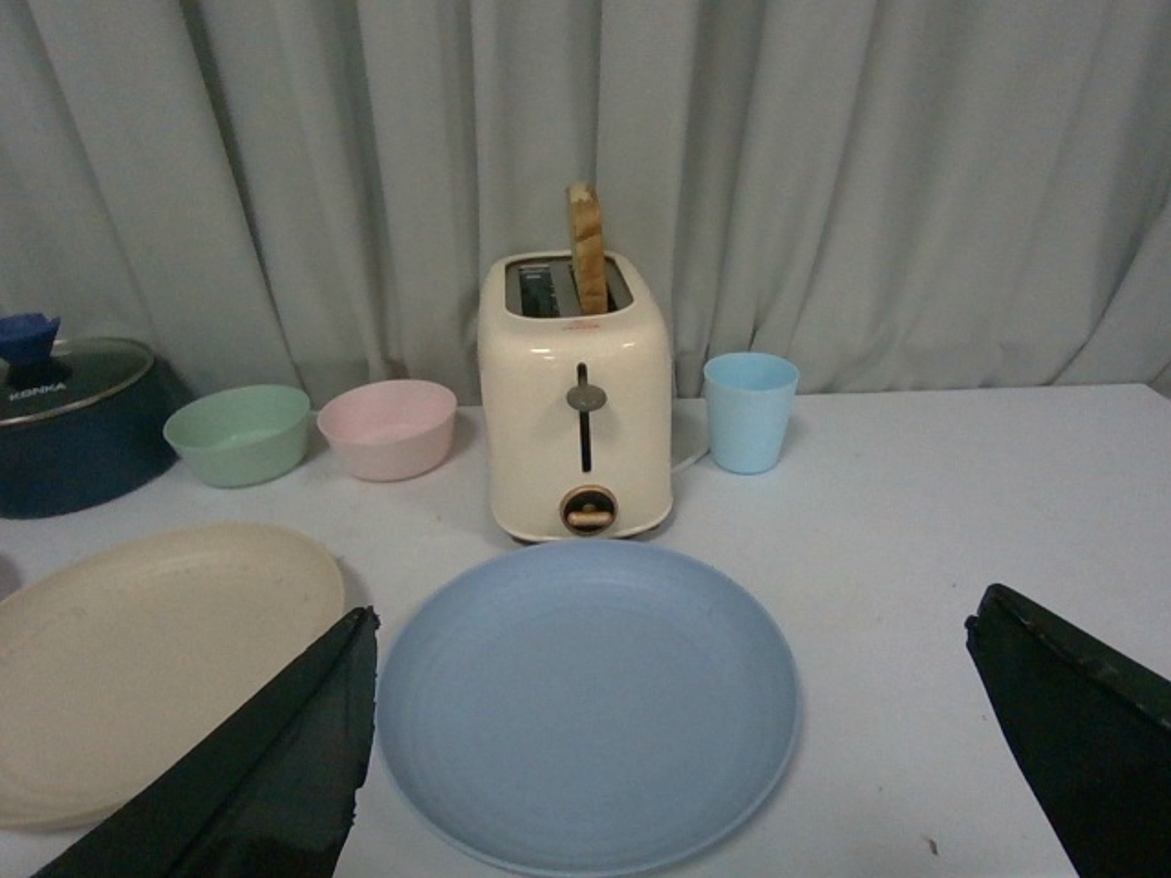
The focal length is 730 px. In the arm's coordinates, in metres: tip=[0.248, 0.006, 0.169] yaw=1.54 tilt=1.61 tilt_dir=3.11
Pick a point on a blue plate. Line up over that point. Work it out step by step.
Blue plate: at (588, 699)
Spot straight below the gripper: below the picture
Error right in the picture ≈ -0.016 m
Error up in the picture ≈ 0.218 m
Picture right, in the arm's axes = (cos(yaw), sin(yaw)) = (cos(1.54), sin(1.54)) = (0.031, 1.000)
Picture up, in the arm's axes = (-sin(yaw), cos(yaw)) = (-1.000, 0.031)
Move = error right × picture right + error up × picture up = -0.016 × (0.031, 1.000) + 0.218 × (-1.000, 0.031) = (-0.218, -0.009) m
Goal = tip + move = (0.248, 0.006) + (-0.218, -0.009) = (0.030, -0.003) m
Distance to move = √((-0.218)² + (-0.009)²) = 0.218 m
Lined up before moving (within 0.02 m)? 0.218 ≥ 0.02, so no
